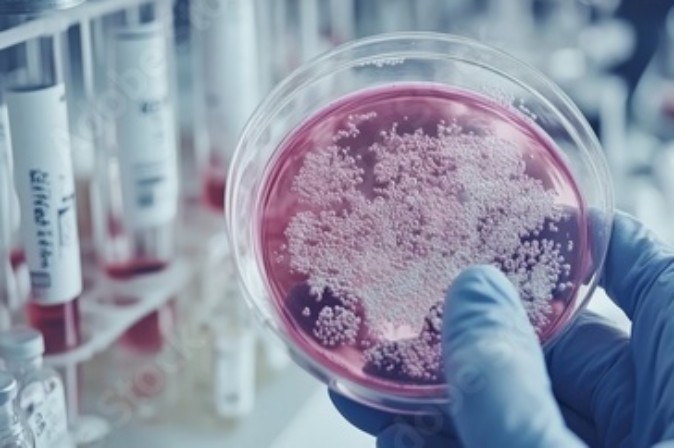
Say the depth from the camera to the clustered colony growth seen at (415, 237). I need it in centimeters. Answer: 37.3 centimeters.
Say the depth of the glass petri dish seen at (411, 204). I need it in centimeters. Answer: 37.4 centimeters.
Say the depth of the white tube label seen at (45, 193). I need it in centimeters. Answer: 39.7 centimeters.
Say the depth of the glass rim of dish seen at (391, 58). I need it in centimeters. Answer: 39.4 centimeters.
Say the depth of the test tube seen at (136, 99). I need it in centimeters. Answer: 44.6 centimeters.
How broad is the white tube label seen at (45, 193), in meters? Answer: 0.013 meters.
